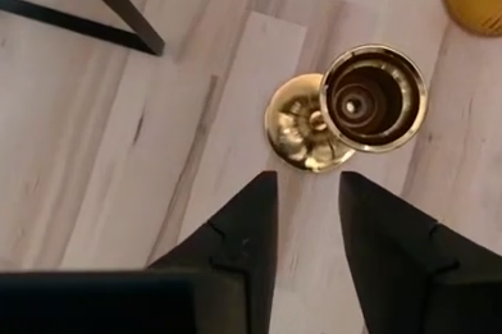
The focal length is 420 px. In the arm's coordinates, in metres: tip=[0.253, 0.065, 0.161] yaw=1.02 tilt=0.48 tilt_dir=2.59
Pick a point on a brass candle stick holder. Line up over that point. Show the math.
Brass candle stick holder: at (342, 111)
Going straight down, the gripper lands at: (290, 184)
Offset right in the image ≈ 0.013 m
Offset up in the image ≈ 0.025 m
Image right, in the arm's axes = (cos(yaw), sin(yaw)) = (cos(1.02), sin(1.02)) = (0.523, 0.852)
Image up, in the arm's axes = (-sin(yaw), cos(yaw)) = (-0.852, 0.523)
Move = offset right * image right + offset up * image up = 0.013 * (0.523, 0.852) + 0.025 * (-0.852, 0.523) = (-0.015, 0.024) m
New position = tip + move = (0.253, 0.065) + (-0.015, 0.024) = (0.238, 0.089) m
Length of the move = sqrt((-0.015)^2 + 0.024^2) = 0.028 m
Lined up before moving (within 0.02 m)? 0.028 >= 0.02, so no
